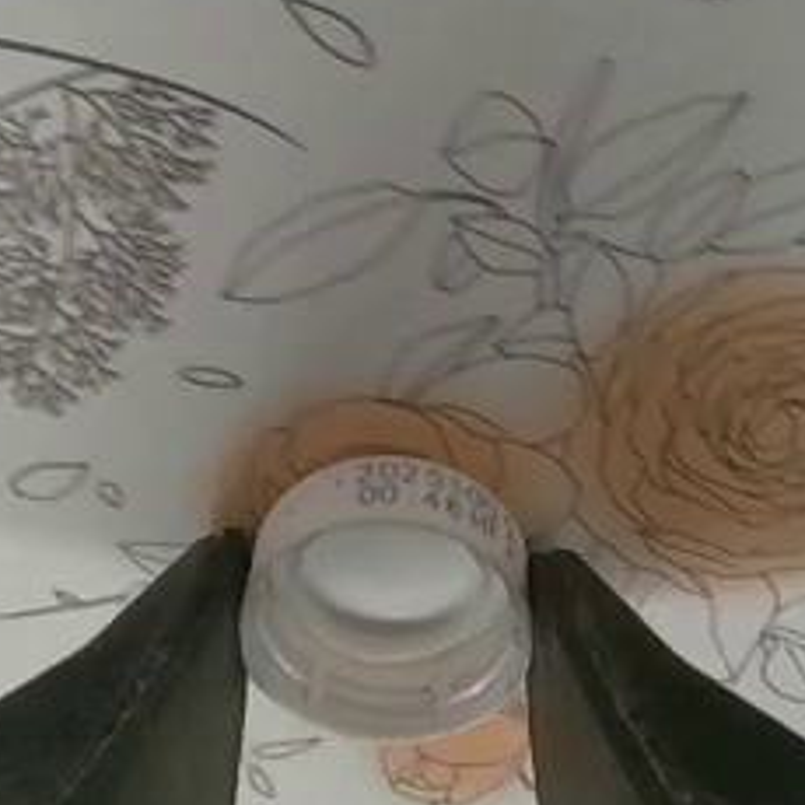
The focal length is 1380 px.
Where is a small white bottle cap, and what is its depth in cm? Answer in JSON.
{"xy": [386, 624], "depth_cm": 14.0}
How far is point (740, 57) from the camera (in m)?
0.12
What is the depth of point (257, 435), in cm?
14.0
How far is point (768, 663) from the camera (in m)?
0.16
